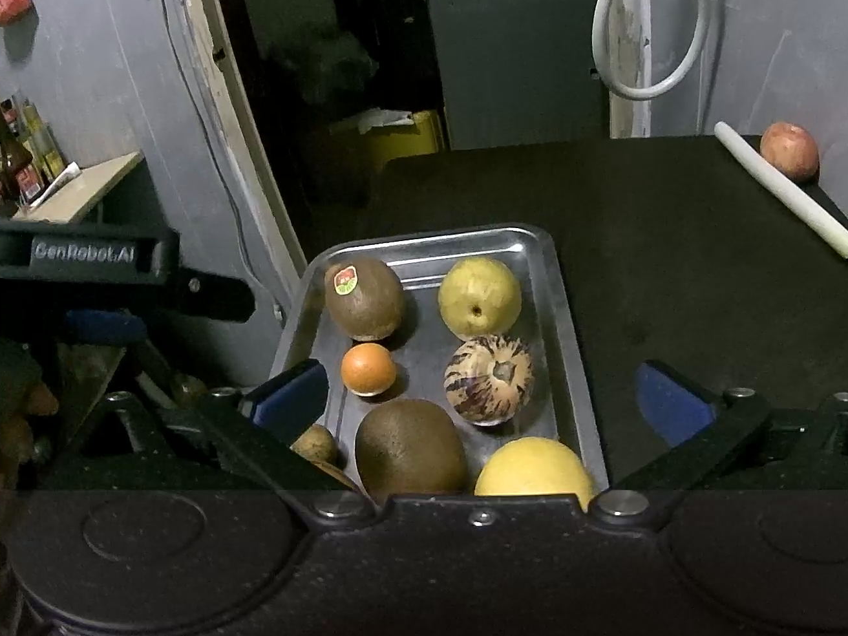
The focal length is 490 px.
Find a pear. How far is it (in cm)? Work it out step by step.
Pixel: (479, 297)
Opposite edges: (437, 304), (520, 290)
Apparent size = √((520 − 437)² + (304 − 290)²) = 84 px
Actual size ≈ 5.5 cm
Distance = focal length × actual size / apparent size = 490 × 5.5 / 84 = 32.1 cm
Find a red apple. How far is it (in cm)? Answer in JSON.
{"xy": [789, 150], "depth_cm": 42.1}
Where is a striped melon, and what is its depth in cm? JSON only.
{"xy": [488, 379], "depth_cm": 25.8}
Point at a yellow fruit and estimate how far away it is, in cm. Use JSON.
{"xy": [532, 468], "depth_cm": 19.9}
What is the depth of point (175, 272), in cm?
13.7
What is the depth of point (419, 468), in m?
0.221
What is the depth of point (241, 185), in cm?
89.5
